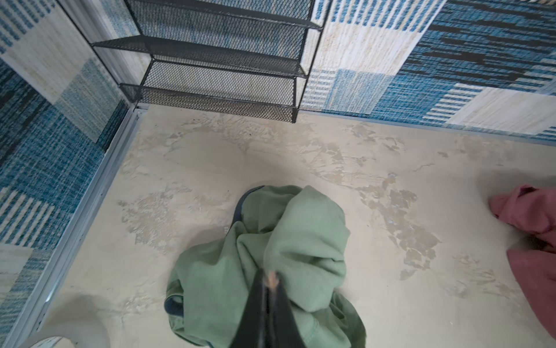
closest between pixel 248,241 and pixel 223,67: Pixel 248,241
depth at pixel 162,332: 11.5 inches
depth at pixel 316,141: 18.4 inches
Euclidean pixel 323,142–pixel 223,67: 11.0 inches
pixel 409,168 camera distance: 17.8 inches
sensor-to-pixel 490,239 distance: 15.4 inches
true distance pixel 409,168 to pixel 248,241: 16.0 inches
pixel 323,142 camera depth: 18.5 inches
